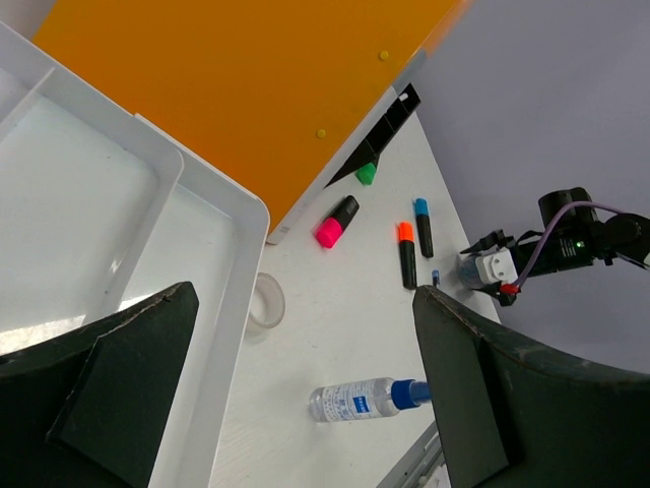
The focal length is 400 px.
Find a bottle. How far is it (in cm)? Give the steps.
Position in the image: (380, 397)
Endpoints: (367, 381), (371, 417)
Size in pixels = sqrt((371 - 367)^2 + (417 - 381)^2) = 36 px
True size: about 2.9 cm
Depth = focal length * true size / size in pixels = 400 * 2.9 / 36 = 32.2 cm
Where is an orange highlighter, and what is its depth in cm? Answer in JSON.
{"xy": [407, 243], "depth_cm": 60.0}
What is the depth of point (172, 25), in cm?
29.5
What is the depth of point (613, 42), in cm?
70.3
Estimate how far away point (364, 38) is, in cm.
33.7
